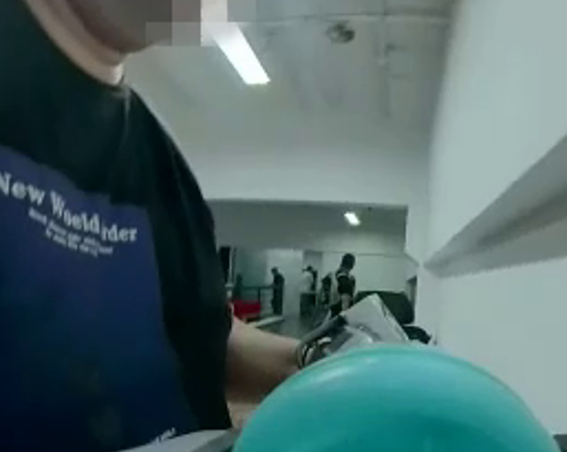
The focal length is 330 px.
distance the point at (x=484, y=239) and the point at (x=228, y=126)
(A) 3.6 meters (B) 8.4 meters (C) 12.8 meters (D) 5.5 meters

A

What's the front-to-back distance from the point at (x=521, y=256) to the point at (x=437, y=16), relative to the camera?
(A) 0.8 meters (B) 1.1 meters (C) 0.5 meters (D) 0.4 meters

B

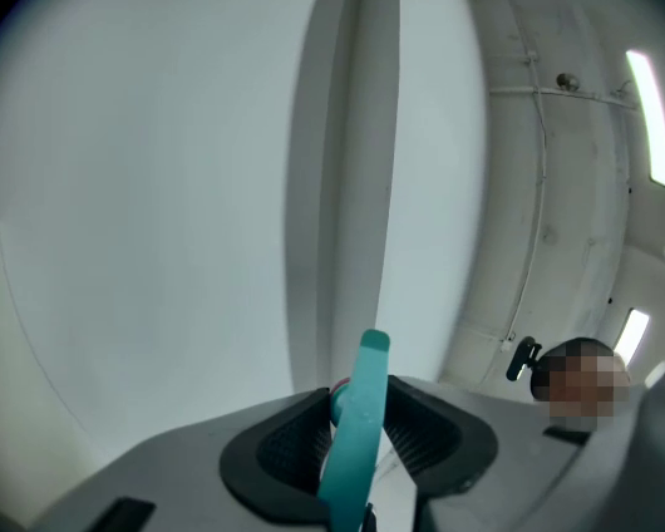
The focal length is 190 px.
distance the point at (x=530, y=271) and the point at (x=478, y=232)
(A) 0.3 meters (B) 0.6 meters (C) 0.2 meters (D) 1.3 meters

B

What's the front-to-back distance from the point at (x=311, y=330) to the point at (x=478, y=232), relative to the camera?
(A) 0.7 meters (B) 0.5 meters

A

